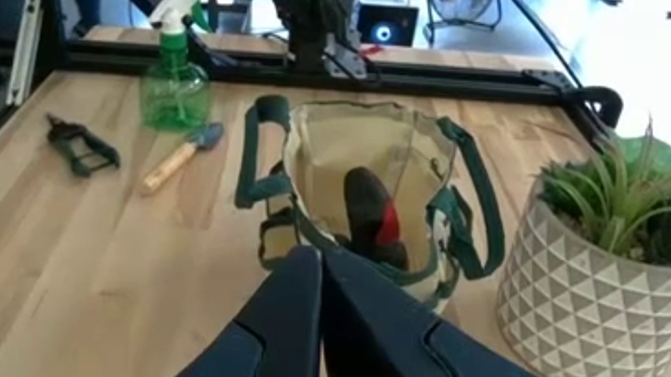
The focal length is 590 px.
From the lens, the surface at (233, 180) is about 25 inches away.
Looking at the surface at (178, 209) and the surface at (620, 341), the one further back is the surface at (178, 209).
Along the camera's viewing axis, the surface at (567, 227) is 17 inches out.
